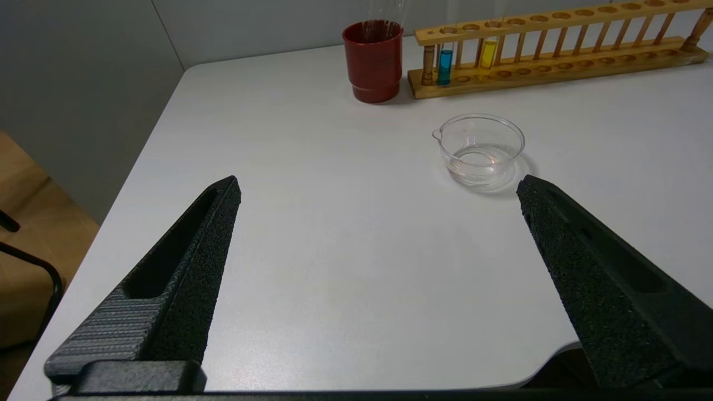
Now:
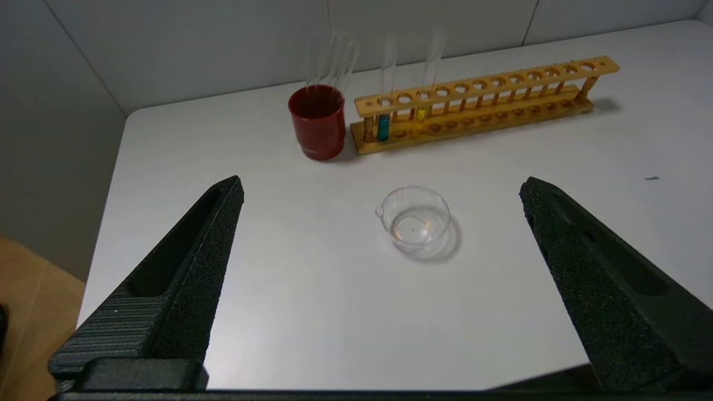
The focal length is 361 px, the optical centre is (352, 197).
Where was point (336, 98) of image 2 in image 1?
[393, 29]
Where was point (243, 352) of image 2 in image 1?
[264, 271]
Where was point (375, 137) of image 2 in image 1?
[435, 81]
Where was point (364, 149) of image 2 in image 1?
[422, 92]
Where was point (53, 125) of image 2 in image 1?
[122, 82]
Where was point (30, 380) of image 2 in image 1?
hidden
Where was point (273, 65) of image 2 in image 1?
[332, 26]
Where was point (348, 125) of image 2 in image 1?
[406, 71]
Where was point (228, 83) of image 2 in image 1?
[286, 45]
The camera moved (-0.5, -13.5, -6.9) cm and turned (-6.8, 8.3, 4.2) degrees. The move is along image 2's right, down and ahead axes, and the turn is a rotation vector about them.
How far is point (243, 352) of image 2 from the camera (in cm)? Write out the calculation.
Same point in image 1: (264, 271)
Lens distortion: small
Corrected for the turn = (264, 271) rotated by (6.8, -8.3, -4.2) degrees = (213, 238)
Shift in y = 238 - 352 = -114 px
Pixels from centre = 238 - 197 = 41 px
Depth = (focal length * move down - pixels from centre * move ahead) / shift = (361 * (-13.5) - 41 * (-6.9)) / (-114) = (-4873.5 - (-282.9)) / (-114) = -4590.6 / (-114) = 40.3 cm
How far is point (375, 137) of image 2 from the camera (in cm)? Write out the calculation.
Same point in image 1: (435, 81)
Lens distortion: small
Corrected for the turn = (435, 81) rotated by (6.8, -8.3, -4.2) degrees = (373, 31)
Shift in y = 31 - 137 = -106 px
Pixels from centre = 31 - 197 = -166 px
Depth = (focal length * move down - pixels from centre * move ahead) / shift = (361 * (-13.5) - (-166) * (-6.9)) / (-106) = (-4873.5 - 1145.4) / (-106) = -6018.9 / (-106) = 56.8 cm
